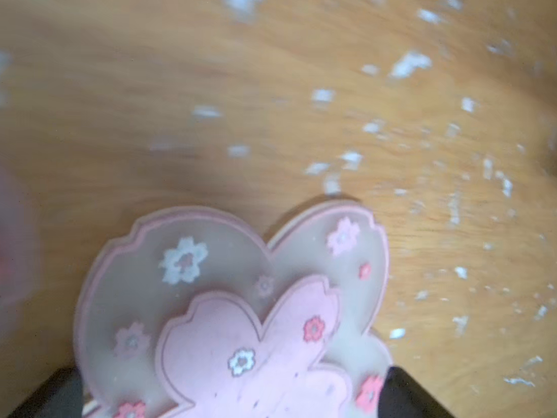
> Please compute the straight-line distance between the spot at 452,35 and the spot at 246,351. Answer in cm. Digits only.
14.1
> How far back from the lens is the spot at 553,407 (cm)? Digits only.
34.4
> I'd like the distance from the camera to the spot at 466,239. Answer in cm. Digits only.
19.5
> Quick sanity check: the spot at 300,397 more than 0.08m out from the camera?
yes
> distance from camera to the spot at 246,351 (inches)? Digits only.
4.9
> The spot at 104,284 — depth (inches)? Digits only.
3.5
